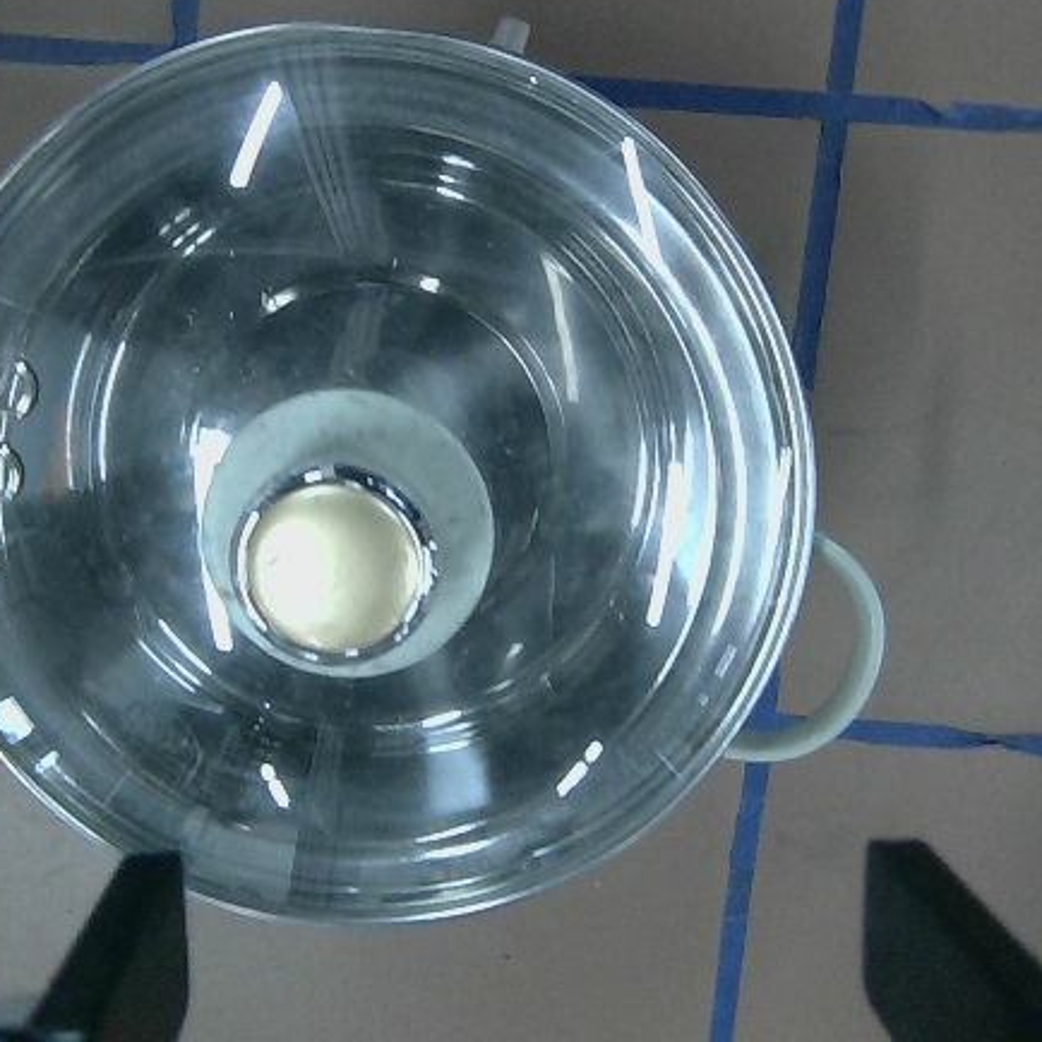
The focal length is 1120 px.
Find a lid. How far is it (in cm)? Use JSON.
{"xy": [358, 471], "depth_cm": 24.0}
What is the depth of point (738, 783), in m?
0.450
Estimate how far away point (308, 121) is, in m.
0.284
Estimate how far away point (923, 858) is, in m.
0.136
